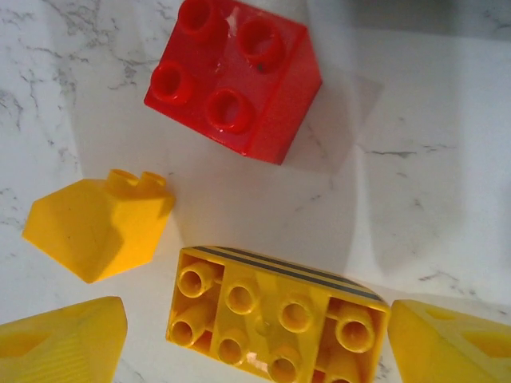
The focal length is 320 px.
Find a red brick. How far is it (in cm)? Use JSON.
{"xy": [235, 76], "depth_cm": 7.0}
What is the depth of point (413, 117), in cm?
9.6
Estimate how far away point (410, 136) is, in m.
0.10
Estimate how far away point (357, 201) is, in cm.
10.2
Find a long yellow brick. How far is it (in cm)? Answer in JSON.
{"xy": [275, 315], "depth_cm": 8.9}
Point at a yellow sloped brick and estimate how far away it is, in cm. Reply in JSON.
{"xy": [96, 227], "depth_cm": 9.3}
